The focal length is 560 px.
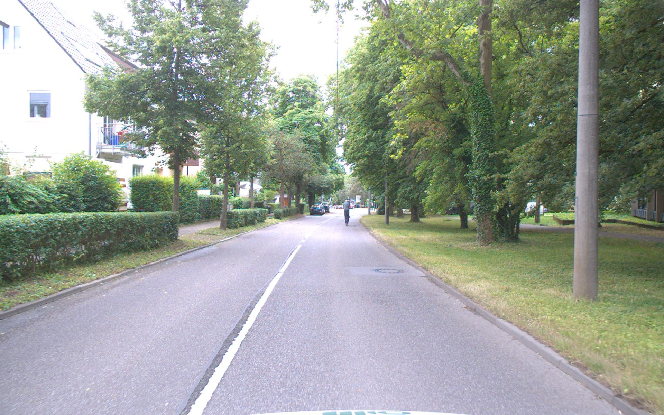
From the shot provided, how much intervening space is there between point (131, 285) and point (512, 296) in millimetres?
7039

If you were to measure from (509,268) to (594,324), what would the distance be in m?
6.76

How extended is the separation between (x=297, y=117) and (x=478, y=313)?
198 feet

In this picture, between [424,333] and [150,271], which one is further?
[150,271]

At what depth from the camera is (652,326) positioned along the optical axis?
6788 millimetres

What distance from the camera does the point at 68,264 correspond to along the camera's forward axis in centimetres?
1161

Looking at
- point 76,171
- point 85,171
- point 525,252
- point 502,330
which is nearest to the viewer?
point 502,330

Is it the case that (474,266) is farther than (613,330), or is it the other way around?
(474,266)

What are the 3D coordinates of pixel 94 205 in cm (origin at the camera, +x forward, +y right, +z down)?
(2037, -887, 6)

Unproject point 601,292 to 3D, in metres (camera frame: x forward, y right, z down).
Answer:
(9.39, 4.44, 1.42)

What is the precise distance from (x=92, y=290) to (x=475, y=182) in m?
12.6

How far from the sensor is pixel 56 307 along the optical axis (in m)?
8.37

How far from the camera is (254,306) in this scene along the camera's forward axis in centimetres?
843

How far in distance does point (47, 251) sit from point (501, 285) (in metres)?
8.14

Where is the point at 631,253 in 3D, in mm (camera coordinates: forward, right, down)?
(16722, 8799, 1402)

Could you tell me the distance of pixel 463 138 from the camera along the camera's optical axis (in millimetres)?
21734

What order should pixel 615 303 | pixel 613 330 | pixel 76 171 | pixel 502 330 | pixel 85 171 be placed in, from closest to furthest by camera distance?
1. pixel 613 330
2. pixel 502 330
3. pixel 615 303
4. pixel 85 171
5. pixel 76 171

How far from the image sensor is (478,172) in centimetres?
1827

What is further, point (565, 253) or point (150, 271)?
point (565, 253)

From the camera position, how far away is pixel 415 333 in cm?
681

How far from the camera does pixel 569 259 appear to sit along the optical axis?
15.7m

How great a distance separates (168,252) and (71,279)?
658 cm

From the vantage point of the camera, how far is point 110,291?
9925mm
